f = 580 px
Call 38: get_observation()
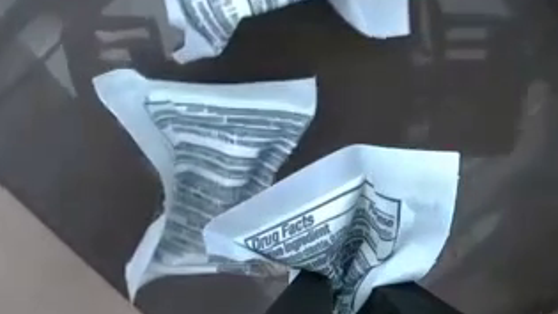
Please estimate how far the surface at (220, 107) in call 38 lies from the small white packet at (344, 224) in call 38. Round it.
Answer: about 0.03 m
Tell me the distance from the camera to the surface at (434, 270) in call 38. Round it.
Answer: about 0.14 m
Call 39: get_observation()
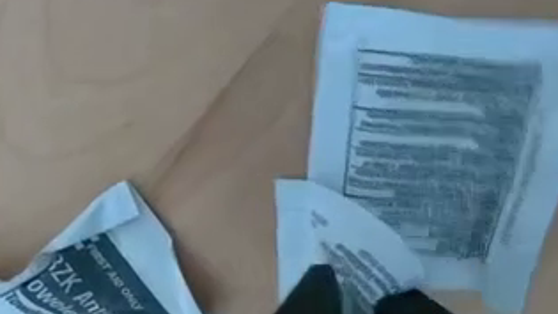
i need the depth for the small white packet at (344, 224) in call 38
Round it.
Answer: about 0.10 m
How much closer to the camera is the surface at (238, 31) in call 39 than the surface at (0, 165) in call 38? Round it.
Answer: 0.02 m
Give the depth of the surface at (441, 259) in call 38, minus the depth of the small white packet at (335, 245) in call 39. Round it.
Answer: 0.03 m
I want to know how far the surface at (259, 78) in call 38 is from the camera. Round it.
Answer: about 0.12 m
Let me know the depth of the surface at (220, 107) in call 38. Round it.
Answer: about 0.11 m
